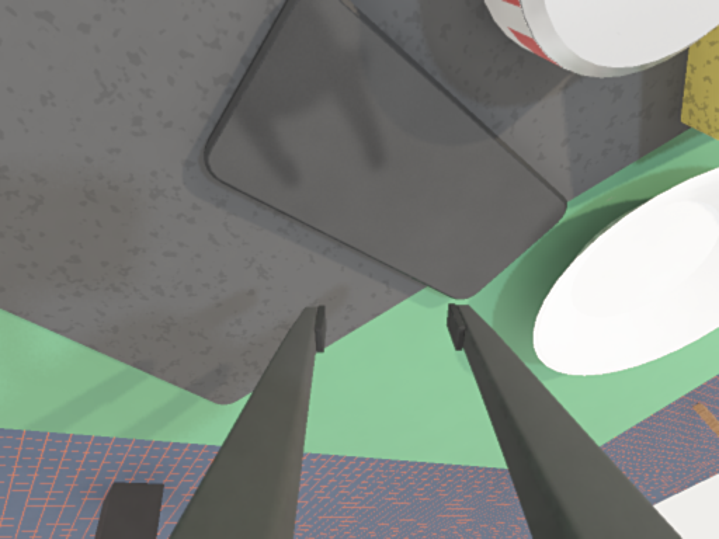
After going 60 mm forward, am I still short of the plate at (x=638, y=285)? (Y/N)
Y

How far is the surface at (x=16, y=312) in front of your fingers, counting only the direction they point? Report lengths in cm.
approximately 3.6 cm

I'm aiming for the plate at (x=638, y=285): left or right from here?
right

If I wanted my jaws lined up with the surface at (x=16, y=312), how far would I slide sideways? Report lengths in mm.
159 mm to the left

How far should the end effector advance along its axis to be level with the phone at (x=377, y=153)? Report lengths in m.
approximately 0.041 m

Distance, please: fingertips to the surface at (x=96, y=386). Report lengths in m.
approximately 0.181 m

